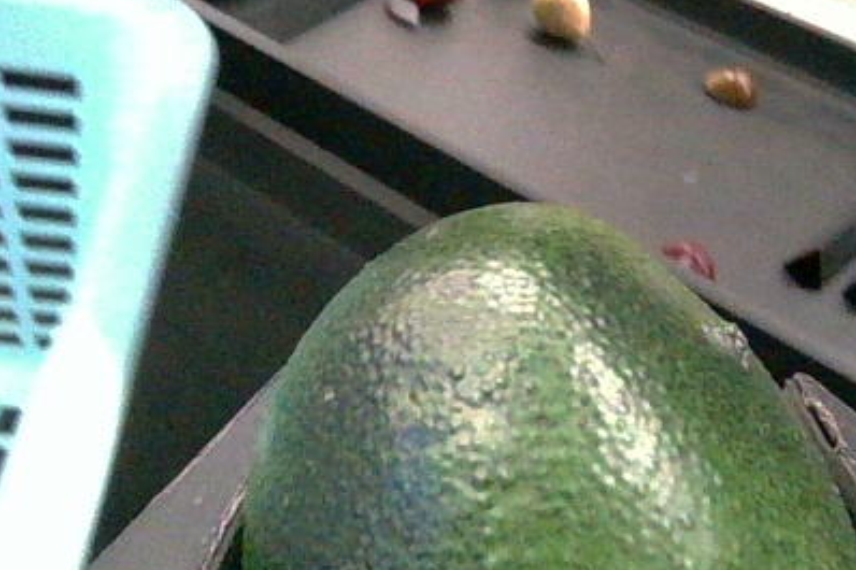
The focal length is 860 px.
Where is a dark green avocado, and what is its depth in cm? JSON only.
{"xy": [543, 437], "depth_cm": 6.3}
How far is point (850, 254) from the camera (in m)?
0.960
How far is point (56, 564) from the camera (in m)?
0.169
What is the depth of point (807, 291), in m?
0.919
